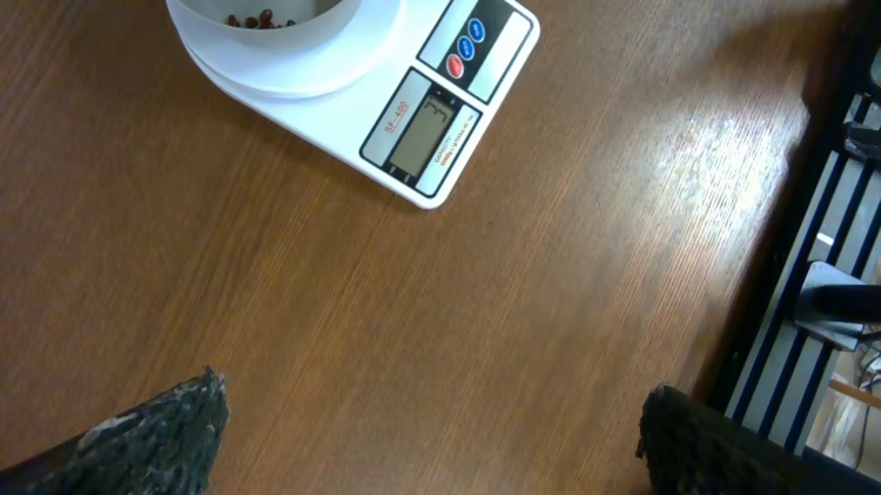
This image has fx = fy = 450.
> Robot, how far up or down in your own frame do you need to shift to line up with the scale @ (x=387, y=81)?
Nudge it 0.043 meters up.
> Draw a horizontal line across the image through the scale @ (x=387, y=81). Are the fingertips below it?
Yes.
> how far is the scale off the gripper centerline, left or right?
Looks like 0.034 meters to the left.
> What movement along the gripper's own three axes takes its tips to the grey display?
Shift 0.005 meters to the left, 0.020 meters up and 0.224 meters forward.
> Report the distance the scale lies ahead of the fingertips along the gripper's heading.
0.229 meters forward.
